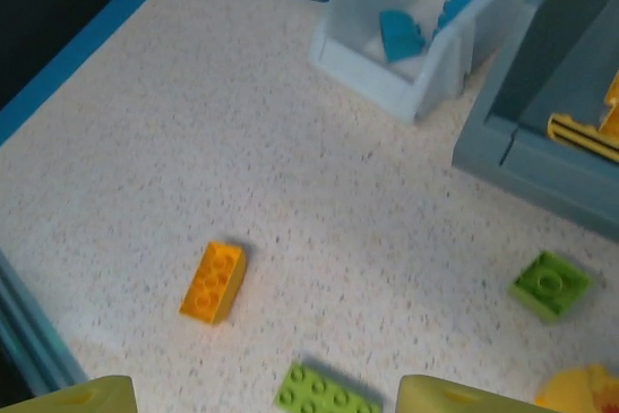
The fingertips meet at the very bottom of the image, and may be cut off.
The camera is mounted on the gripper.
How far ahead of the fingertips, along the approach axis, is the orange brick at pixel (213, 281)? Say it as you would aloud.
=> twenty-three centimetres
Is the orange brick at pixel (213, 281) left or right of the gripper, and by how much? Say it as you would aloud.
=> left: four centimetres
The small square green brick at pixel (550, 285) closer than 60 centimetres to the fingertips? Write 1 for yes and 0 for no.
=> 1
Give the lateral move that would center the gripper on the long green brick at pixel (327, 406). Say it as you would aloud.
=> right: four centimetres
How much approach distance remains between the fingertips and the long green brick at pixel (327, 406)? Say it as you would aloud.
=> fourteen centimetres
